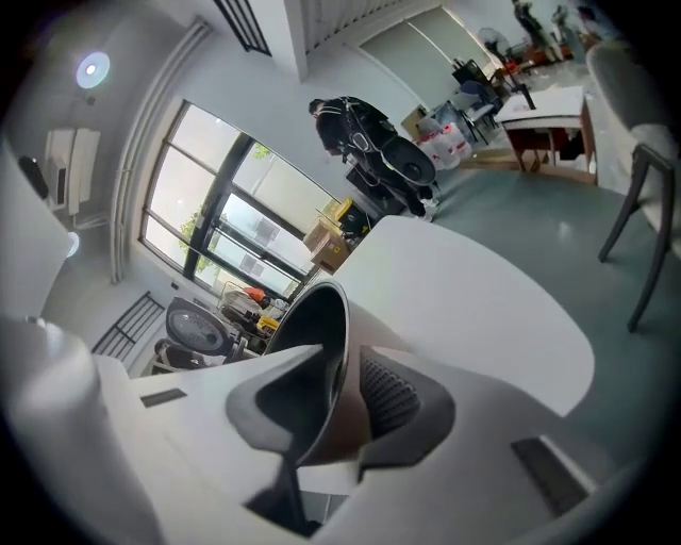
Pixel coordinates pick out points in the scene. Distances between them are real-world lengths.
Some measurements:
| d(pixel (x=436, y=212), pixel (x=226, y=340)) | 1.84 m |
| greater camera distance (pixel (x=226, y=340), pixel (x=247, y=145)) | pixel (x=247, y=145) |
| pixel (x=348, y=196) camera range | 2.60 m |
